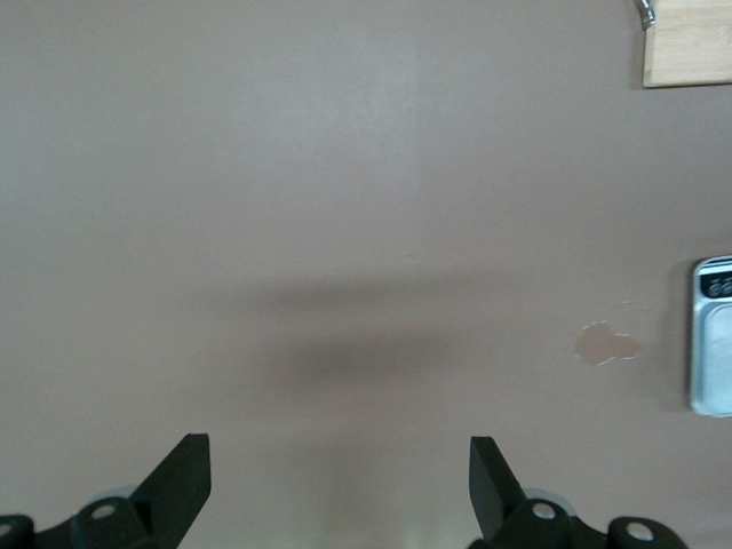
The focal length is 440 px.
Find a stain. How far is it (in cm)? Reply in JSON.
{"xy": [598, 343], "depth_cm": 55.8}
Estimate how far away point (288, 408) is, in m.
0.572
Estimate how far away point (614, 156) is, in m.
0.511
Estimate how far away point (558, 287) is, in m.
0.543
